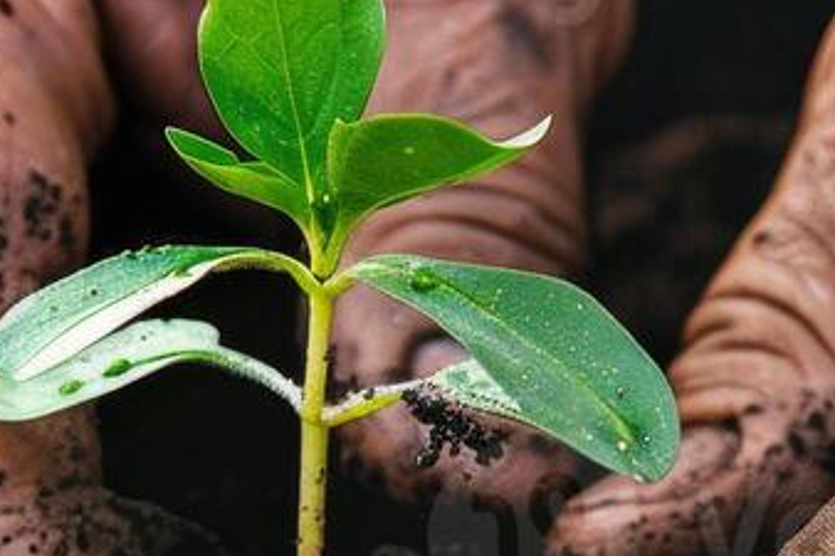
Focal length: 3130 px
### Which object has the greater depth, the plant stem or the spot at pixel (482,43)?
the spot at pixel (482,43)

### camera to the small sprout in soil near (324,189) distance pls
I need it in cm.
27.5 cm

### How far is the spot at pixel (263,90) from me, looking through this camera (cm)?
27.2 cm

